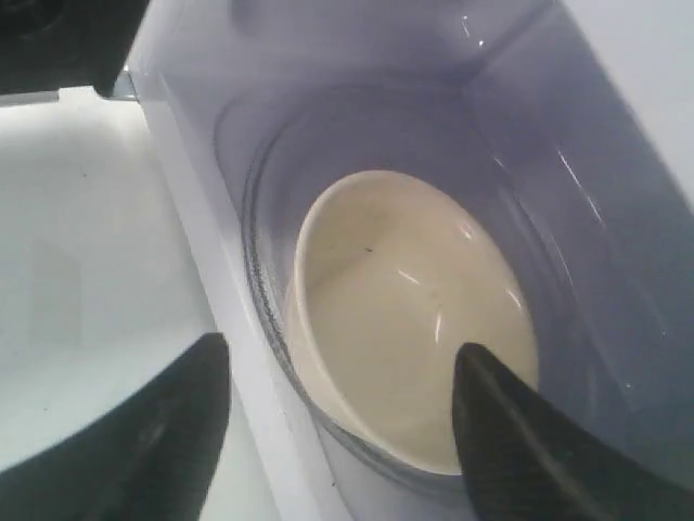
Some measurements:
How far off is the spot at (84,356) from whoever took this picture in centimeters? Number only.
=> 26
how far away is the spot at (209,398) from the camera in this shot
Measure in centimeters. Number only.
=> 10
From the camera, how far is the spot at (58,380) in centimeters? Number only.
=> 25
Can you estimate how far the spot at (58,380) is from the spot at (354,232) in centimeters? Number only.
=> 15
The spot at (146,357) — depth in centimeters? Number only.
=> 28
